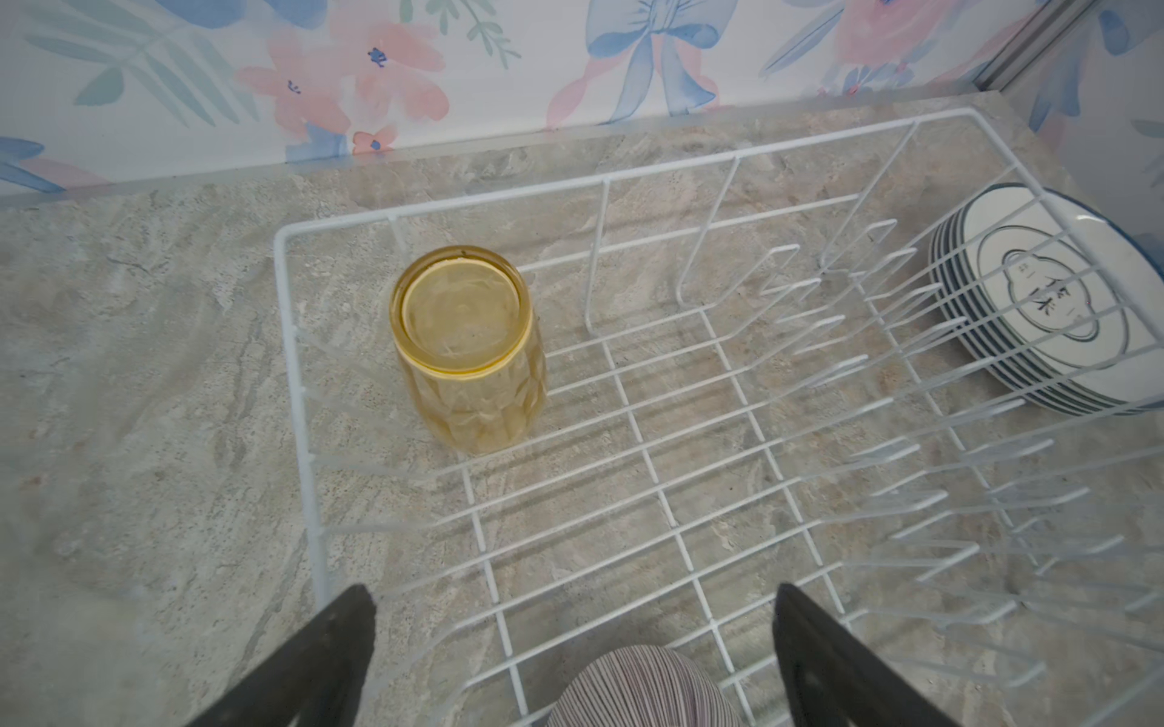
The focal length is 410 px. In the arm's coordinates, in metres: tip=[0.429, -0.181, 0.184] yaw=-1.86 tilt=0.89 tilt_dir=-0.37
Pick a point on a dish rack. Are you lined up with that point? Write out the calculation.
Dish rack: at (773, 432)
Spot straight below the gripper: (541, 584)
Offset right in the picture ~ 0.170 m
Offset up in the picture ~ 0.092 m
Picture right, in the arm's axes = (cos(yaw), sin(yaw)) = (cos(-1.86), sin(-1.86)) = (-0.285, -0.958)
Picture up, in the arm's axes = (-sin(yaw), cos(yaw)) = (0.958, -0.285)
Move = offset right * picture right + offset up * picture up = 0.170 * (-0.285, -0.958) + 0.092 * (0.958, -0.285) = (0.040, -0.189) m
Target = tip + move = (0.429, -0.181) + (0.040, -0.189) = (0.469, -0.370) m
Length of the move = sqrt(0.040**2 + (-0.189)**2) = 0.193 m
Lined up (within 0.02 m)? 0.193 >= 0.02, so no
